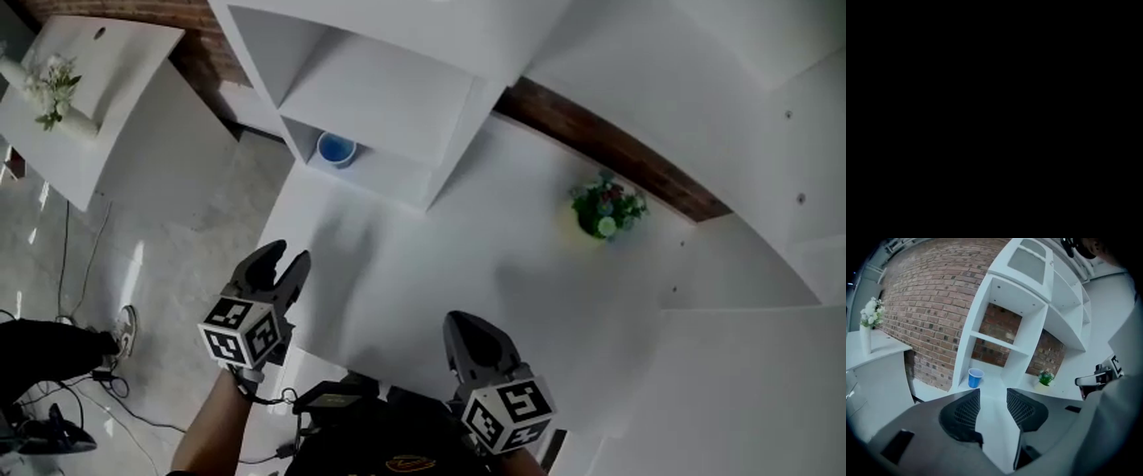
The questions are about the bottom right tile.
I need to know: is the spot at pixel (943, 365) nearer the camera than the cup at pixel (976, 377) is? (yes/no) No.
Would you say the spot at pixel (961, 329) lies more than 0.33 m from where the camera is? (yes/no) Yes.
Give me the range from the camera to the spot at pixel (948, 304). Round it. Somewhere near 0.43 m.
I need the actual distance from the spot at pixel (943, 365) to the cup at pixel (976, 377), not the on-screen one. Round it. Around 0.47 m, point to point.
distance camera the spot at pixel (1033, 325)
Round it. Close to 0.31 m.
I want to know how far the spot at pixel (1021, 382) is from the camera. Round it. It's roughly 0.58 m from the lens.
